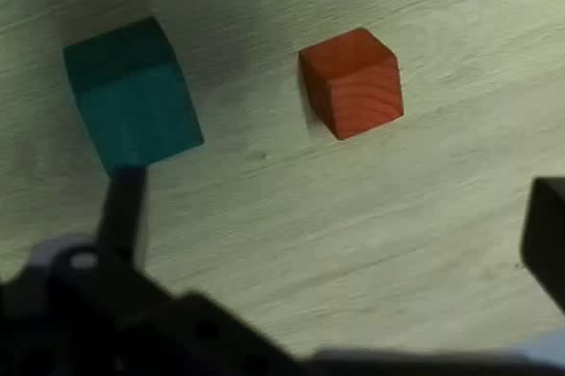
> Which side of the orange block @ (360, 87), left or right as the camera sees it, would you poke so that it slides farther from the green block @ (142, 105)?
left
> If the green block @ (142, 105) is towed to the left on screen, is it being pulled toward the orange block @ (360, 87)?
no
